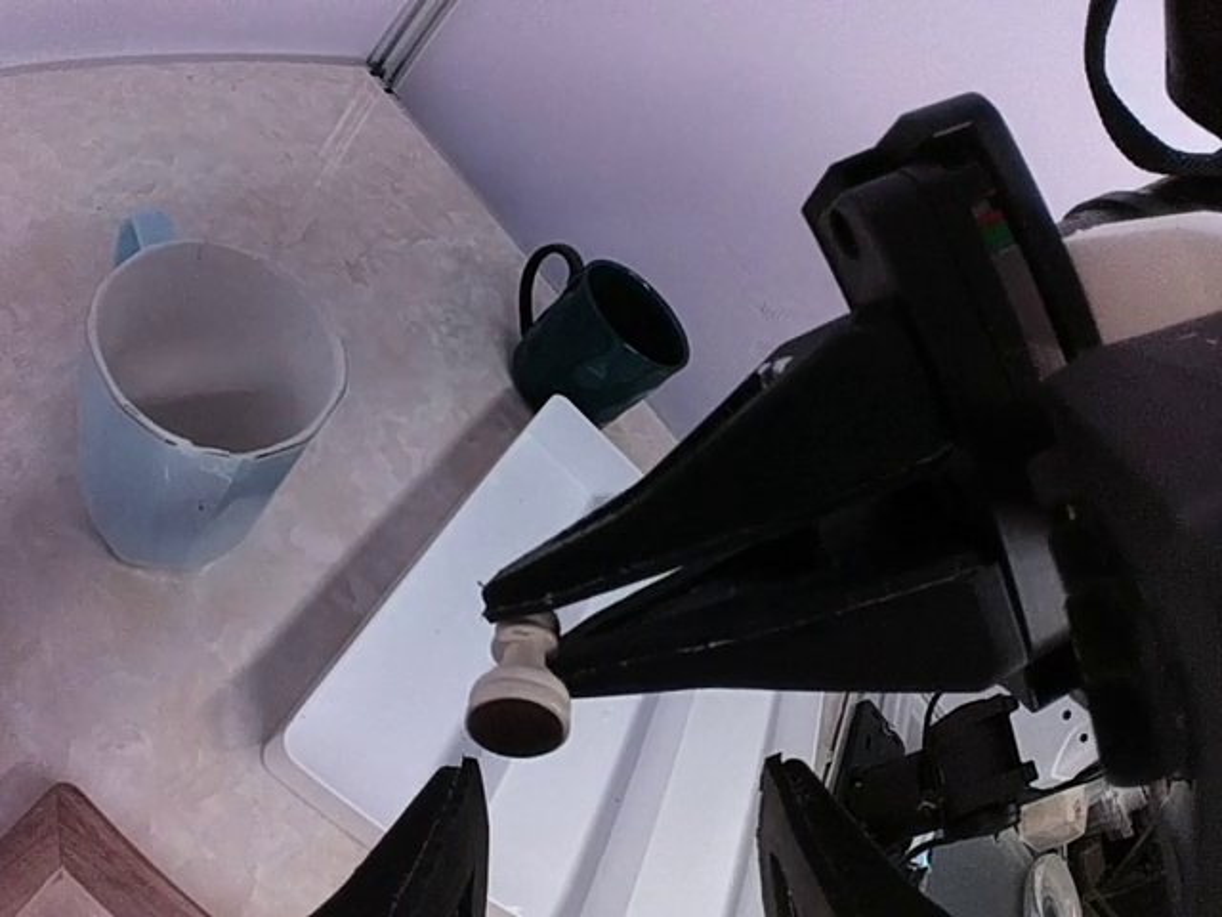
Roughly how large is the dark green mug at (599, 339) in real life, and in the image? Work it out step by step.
True size ≈ 10.1 cm
Edges: (582, 411), (618, 264)
Size in pixels = √((618 − 582)² + (411 − 264)²) = 151 px
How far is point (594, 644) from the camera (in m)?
0.10
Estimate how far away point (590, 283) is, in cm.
42.5
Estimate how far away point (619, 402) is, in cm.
42.4
